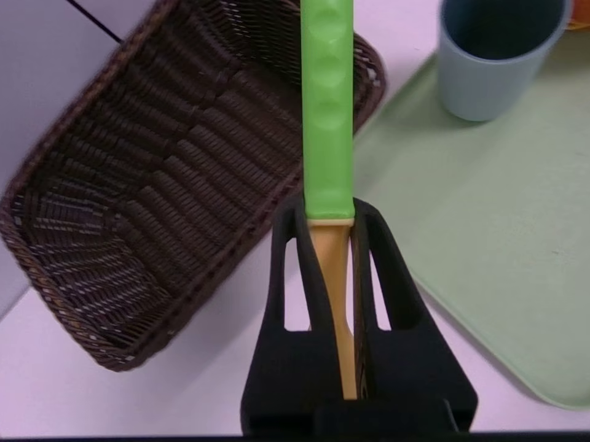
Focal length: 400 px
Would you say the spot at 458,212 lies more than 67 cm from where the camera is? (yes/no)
No.

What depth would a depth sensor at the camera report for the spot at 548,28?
24.6 cm.

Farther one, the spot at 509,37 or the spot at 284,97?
The spot at 284,97.

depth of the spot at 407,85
35.1 cm.

